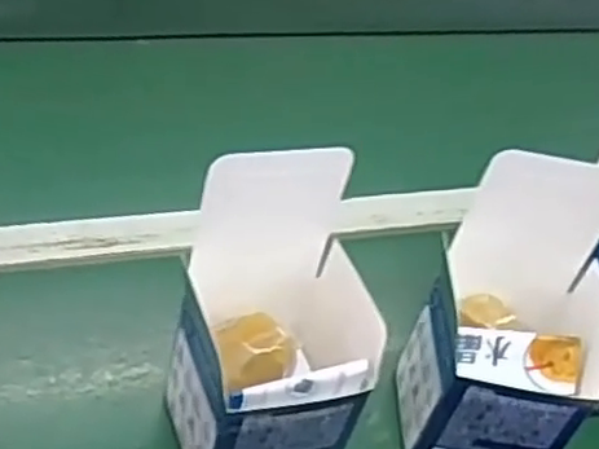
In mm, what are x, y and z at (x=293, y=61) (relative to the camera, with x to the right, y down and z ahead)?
(-9, -185, 964)

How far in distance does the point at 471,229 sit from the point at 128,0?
51.9 centimetres

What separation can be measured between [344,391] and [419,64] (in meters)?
0.68

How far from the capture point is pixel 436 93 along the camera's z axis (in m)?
1.06

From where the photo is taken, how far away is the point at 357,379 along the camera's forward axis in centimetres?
44.4

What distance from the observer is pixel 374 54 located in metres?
1.01

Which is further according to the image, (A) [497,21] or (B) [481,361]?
(A) [497,21]

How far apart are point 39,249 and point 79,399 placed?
12.3 centimetres

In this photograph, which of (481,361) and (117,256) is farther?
(117,256)

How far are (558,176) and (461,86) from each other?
1.975ft

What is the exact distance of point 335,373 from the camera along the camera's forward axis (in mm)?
433

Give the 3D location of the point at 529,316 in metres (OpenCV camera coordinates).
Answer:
(0.140, 0.056, 0.539)

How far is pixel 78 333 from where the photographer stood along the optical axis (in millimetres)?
591

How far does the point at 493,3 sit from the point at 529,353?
2.256 feet

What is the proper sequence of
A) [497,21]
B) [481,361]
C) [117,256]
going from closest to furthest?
[481,361]
[117,256]
[497,21]

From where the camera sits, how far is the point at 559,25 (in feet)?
3.56

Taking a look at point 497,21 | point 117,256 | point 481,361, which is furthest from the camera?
point 497,21

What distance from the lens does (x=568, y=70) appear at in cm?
108.3

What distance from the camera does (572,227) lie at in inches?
20.02

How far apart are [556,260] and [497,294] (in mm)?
40

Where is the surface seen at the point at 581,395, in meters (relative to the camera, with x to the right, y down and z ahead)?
(0.156, 0.095, 0.493)

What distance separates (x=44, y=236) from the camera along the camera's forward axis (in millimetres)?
583

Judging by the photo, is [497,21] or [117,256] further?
[497,21]
